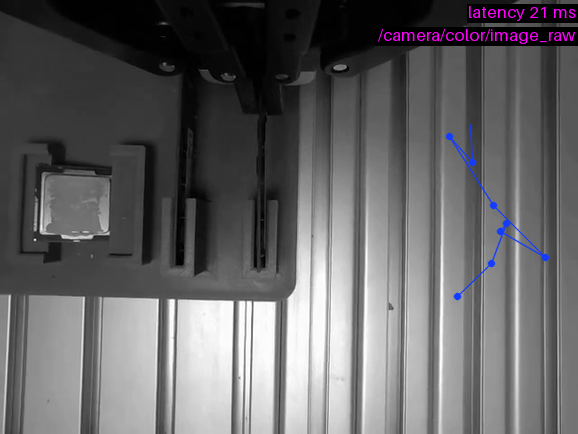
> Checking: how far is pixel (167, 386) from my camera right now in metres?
around 0.185 metres
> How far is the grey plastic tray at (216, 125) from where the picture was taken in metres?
around 0.181 metres
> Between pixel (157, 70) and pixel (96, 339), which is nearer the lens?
pixel (157, 70)
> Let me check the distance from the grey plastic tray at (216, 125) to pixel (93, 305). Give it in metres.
around 0.113 metres
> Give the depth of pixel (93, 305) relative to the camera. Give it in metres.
around 0.184 metres
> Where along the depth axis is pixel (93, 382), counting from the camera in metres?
around 0.184 metres
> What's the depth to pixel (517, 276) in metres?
around 0.183 metres
